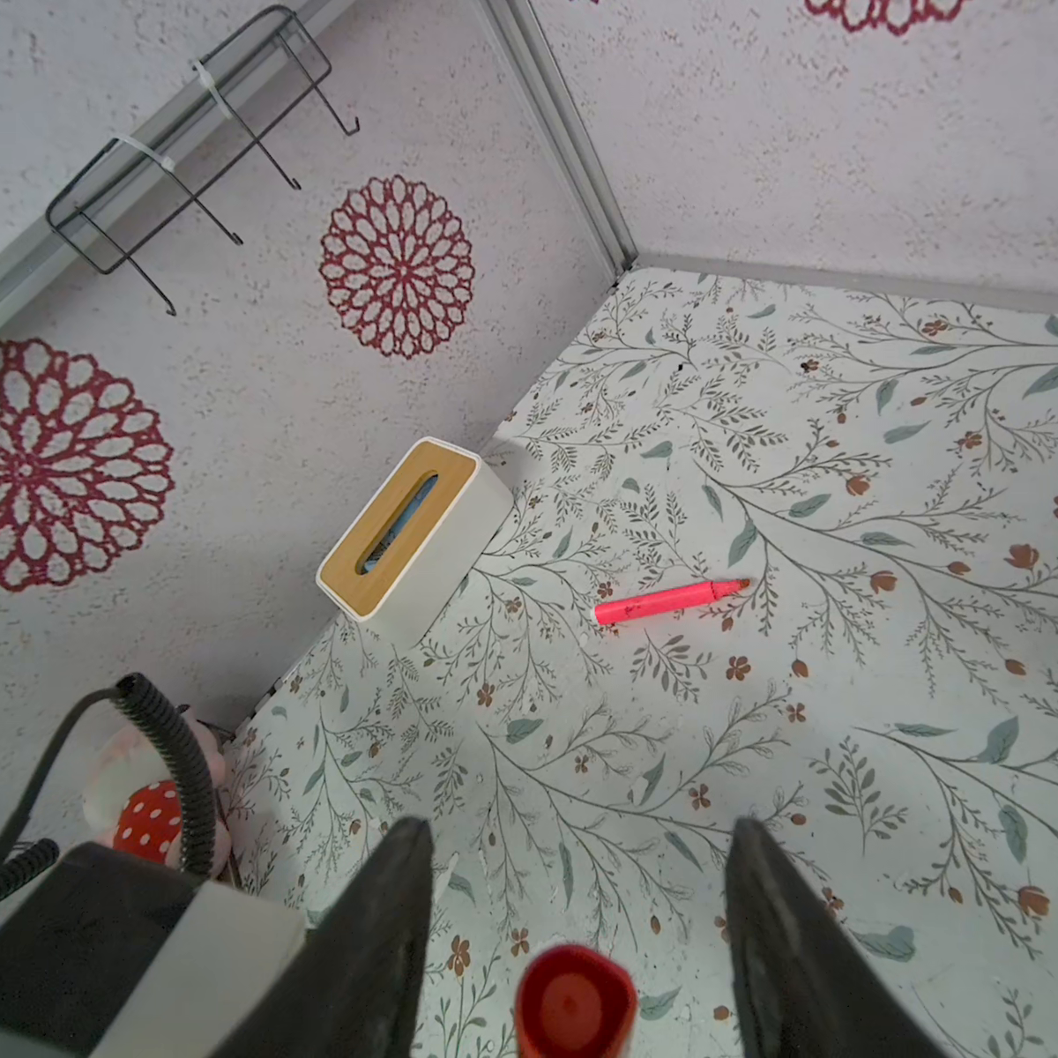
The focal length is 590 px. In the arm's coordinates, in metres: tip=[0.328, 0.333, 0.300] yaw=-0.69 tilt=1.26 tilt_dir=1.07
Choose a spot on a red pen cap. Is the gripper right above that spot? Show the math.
Red pen cap: pixel (576, 1001)
Spot straight below the gripper: (864, 1006)
Gap right in the picture ≈ -0.002 m
Gap up in the picture ≈ -0.017 m
Picture right, in the arm's axes = (cos(yaw), sin(yaw)) = (cos(-0.69), sin(-0.69)) = (0.771, -0.637)
Picture up, in the arm's axes = (-sin(yaw), cos(yaw)) = (0.637, 0.771)
Move = gap right · picture right + gap up · picture up = -0.002 · (0.771, -0.637) + (-0.017) · (0.637, 0.771) = (-0.012, -0.012) m
Goal = tip + move = (0.328, 0.333) + (-0.012, -0.012) = (0.316, 0.321) m
Length of the move = √((-0.012)² + (-0.012)²) = 0.017 m
Lined up (within 0.02 m)? 0.017 < 0.02, so yes
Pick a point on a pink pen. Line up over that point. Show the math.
Pink pen: pixel (669, 600)
Spot straight below the gripper: (864, 1006)
Gap right in the picture ≈ -0.063 m
Gap up in the picture ≈ 0.223 m
Picture right, in the arm's axes = (cos(yaw), sin(yaw)) = (cos(-0.69), sin(-0.69)) = (0.771, -0.637)
Picture up, in the arm's axes = (-sin(yaw), cos(yaw)) = (0.637, 0.771)
Move = gap right · picture right + gap up · picture up = -0.063 · (0.771, -0.637) + 0.223 · (0.637, 0.771) = (0.093, 0.212) m
Goal = tip + move = (0.328, 0.333) + (0.093, 0.212) = (0.421, 0.545) m
Length of the move = √(0.093² + 0.212²) = 0.232 m
Already lined up (within 0.02 m)? 0.232 ≥ 0.02, so no
